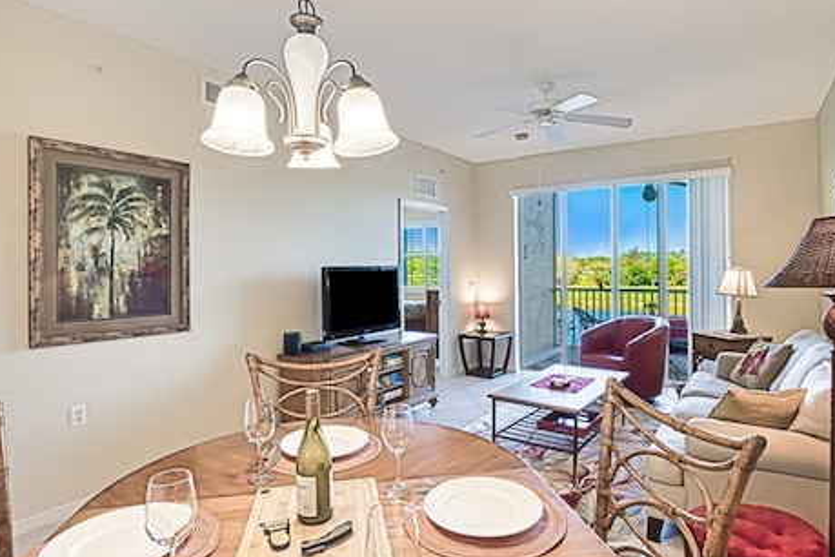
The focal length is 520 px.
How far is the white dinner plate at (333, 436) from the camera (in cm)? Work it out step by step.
Edges: (279, 441), (370, 441)
Real span ≈ 29.5 cm
Span in pixels = 370 − 279 = 91 px
Depth = focal length × real span ÷ span in pixels = 520 × 29.5 ÷ 91 = 168.6 cm
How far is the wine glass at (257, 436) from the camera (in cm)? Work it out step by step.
Edges: (259, 396), (259, 488)
Real span ≈ 25.7 cm
Span in pixels = 488 − 396 = 92 px
Depth = focal length × real span ÷ span in pixels = 520 × 25.7 ÷ 92 = 145.3 cm
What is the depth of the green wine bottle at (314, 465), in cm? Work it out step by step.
Edges: (314, 389), (314, 525)
Real span ≈ 31.0 cm
Span in pixels = 525 − 389 = 136 px
Depth = focal length × real span ÷ span in pixels = 520 × 31.0 ÷ 136 = 118.5 cm
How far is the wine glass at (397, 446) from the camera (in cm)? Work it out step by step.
Edges: (396, 403), (396, 500)
Real span ≈ 25.5 cm
Span in pixels = 500 − 403 = 97 px
Depth = focal length × real span ÷ span in pixels = 520 × 25.5 ÷ 97 = 136.7 cm
